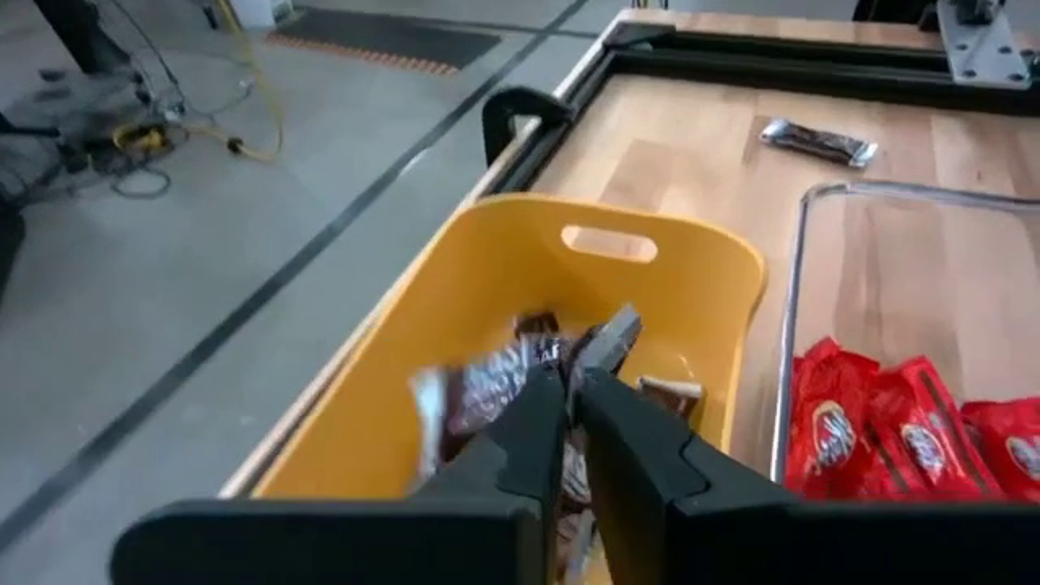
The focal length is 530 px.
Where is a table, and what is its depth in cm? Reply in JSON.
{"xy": [681, 147], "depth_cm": 42.1}
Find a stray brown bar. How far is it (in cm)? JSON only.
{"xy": [819, 143], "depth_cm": 39.5}
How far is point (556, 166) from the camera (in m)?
0.42
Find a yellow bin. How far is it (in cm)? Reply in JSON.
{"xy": [488, 268], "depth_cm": 26.8}
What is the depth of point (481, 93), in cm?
246.9
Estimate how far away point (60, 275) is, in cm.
179.3
